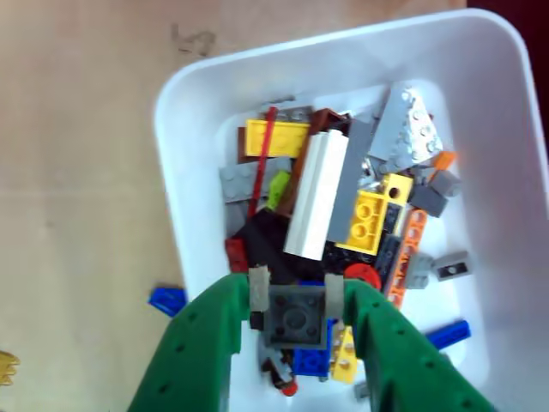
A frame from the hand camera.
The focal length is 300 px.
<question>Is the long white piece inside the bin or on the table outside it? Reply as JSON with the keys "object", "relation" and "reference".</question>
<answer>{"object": "long white piece", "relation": "inside", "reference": "bin"}</answer>
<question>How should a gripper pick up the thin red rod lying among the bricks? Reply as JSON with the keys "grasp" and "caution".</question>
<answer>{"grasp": "close the fingers gently across the rod's narrow width, near its middle", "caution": "avoid squeezing hard or bending it, and try not to catch the pieces around it"}</answer>
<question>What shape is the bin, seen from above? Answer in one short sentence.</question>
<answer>The bin is roughly rectangular with rounded corners.</answer>
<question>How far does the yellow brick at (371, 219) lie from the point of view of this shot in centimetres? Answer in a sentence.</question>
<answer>The estimated depth of the yellow brick at (371, 219) from the camera is 20.6 cm.</answer>
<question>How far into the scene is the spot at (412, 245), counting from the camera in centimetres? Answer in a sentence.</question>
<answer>The spot at (412, 245) sits 21.7 cm from the camera.</answer>
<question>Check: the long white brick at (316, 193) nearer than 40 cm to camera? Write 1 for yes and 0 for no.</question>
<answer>1</answer>
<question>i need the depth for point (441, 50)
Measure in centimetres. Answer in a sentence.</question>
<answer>The z-distance from the camera to point (441, 50) is 18.3 cm.</answer>
